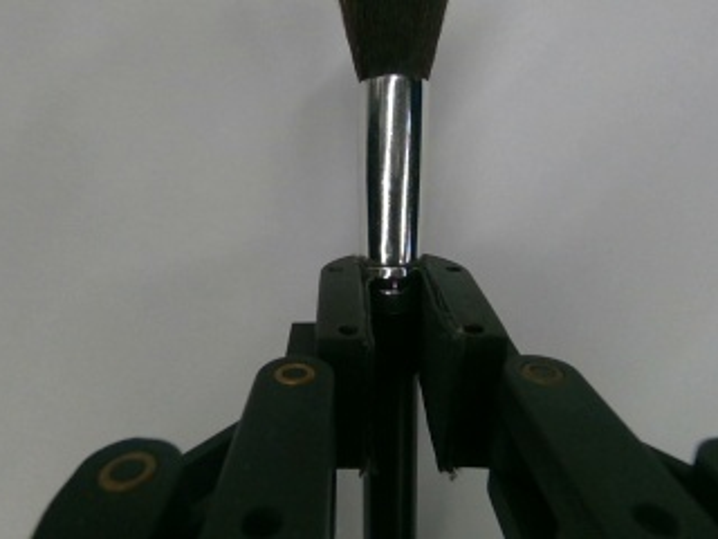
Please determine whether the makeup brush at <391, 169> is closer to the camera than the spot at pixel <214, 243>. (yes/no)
Yes.
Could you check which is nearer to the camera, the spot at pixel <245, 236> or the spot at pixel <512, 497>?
spot at pixel <512, 497>
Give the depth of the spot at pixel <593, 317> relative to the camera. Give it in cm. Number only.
13.0
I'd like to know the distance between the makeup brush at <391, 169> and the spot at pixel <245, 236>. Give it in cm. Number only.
5.9
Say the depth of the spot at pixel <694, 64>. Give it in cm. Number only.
13.1
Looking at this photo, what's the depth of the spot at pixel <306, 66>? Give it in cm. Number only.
13.1
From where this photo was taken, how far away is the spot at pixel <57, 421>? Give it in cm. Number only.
12.9
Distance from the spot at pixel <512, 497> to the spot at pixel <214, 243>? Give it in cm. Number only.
9.4
